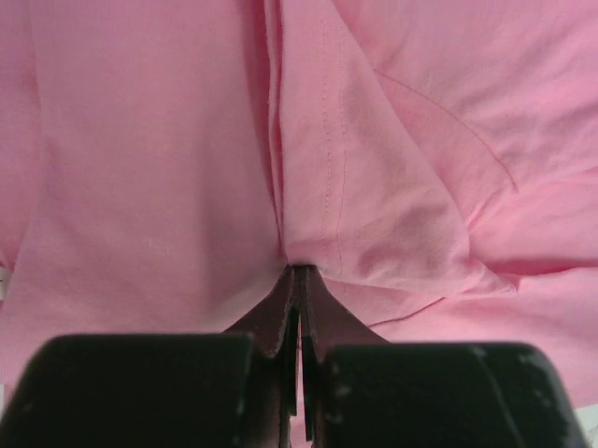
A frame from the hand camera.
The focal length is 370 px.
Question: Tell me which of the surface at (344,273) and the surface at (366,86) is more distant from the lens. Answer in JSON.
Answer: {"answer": "surface at (344,273)"}

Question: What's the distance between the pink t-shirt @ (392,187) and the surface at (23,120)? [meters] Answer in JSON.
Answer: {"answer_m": 0.128}

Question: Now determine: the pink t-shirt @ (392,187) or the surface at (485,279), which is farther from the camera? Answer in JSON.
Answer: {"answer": "surface at (485,279)"}

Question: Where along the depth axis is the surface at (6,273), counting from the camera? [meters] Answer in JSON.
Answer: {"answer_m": 0.136}

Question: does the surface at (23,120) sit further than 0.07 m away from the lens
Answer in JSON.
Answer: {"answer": true}

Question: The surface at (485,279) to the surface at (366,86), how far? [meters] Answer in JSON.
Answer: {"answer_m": 0.099}

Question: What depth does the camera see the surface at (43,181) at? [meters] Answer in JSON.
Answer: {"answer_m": 0.125}

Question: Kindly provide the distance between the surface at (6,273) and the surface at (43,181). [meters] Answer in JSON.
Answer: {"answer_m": 0.042}

